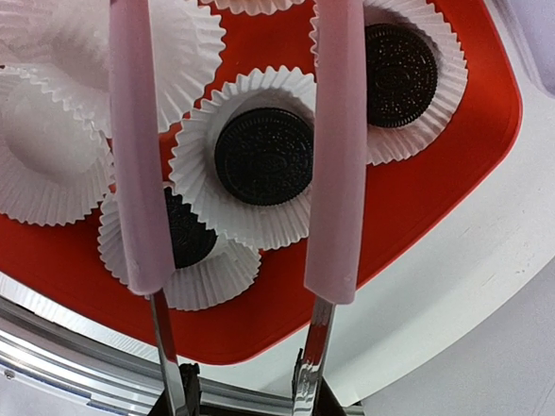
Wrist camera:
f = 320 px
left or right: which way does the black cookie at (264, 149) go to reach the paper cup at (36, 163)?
left

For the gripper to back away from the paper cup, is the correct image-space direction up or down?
down

